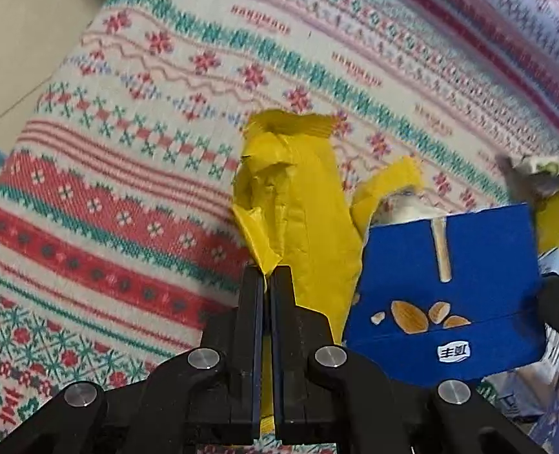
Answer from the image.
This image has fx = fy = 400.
As seen in the photo, which lies farther from the camera: the point at (x=192, y=206) or the point at (x=468, y=113)? The point at (x=468, y=113) is the more distant one.
The point at (x=261, y=36) and the patterned bed cover located at (x=163, y=103): which is further from the camera? My answer is the point at (x=261, y=36).
Does the photo show a yellow wrapper? Write 1 for yes and 0 for no. 1
